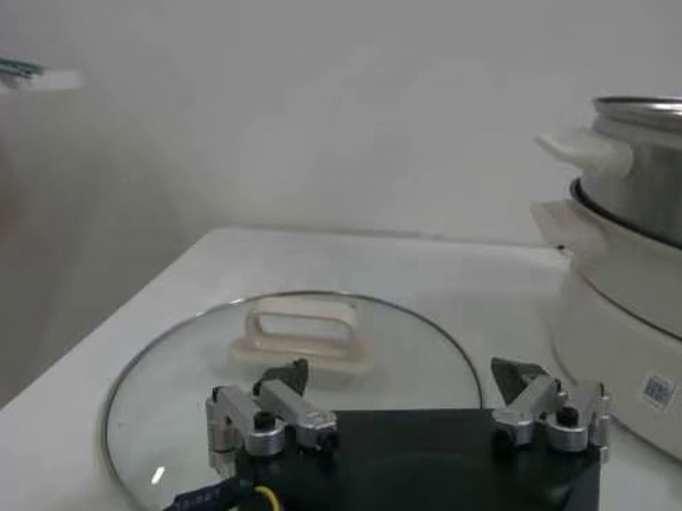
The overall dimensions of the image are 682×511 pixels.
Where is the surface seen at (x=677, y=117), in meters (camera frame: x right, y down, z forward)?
(0.191, -0.078, 0.242)

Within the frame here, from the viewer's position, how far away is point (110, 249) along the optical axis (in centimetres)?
73.2

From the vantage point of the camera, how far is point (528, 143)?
0.583 m

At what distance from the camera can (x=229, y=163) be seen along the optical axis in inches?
25.73

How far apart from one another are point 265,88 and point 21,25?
320 mm

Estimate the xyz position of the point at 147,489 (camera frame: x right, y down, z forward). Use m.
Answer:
(-0.114, 0.139, 0.278)

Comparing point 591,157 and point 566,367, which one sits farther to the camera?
point 566,367

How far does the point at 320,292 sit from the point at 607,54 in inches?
17.65

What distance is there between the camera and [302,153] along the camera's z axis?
2.079 ft

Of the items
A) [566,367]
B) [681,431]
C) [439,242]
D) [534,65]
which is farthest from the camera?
[439,242]

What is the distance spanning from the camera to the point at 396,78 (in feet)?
1.894

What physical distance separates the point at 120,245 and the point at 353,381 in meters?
0.514

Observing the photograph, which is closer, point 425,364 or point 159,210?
point 425,364

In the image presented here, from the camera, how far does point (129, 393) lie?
0.353 m

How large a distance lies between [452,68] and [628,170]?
1.120ft

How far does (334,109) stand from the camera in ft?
1.981

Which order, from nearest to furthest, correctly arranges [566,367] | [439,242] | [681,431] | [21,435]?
[681,431] < [21,435] < [566,367] < [439,242]

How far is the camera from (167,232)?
0.709 meters

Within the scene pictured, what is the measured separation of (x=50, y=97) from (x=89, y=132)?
0.204 feet

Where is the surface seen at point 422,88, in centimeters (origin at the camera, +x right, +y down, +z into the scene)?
(10.5, -21.3, 57.7)

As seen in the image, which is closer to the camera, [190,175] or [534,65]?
[534,65]

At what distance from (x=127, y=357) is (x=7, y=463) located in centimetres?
11.2

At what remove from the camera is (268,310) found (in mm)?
340
